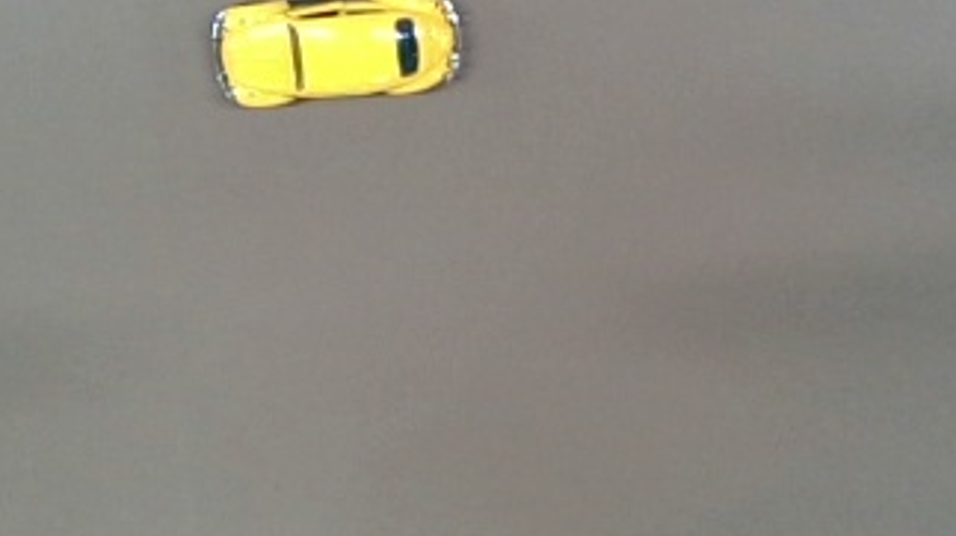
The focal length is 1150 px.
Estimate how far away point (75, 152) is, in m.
0.550
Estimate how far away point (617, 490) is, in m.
0.595
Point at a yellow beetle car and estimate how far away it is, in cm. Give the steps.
Location: (350, 45)
Endpoints: (216, 57), (461, 37)
Apparent size = √((461 − 216)² + (57 − 37)²) = 246 px
Physical size ≈ 11.1 cm
Depth = focal length × physical size / apparent size = 1150 × 11.1 / 246 = 51.9 cm
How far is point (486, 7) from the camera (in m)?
0.536
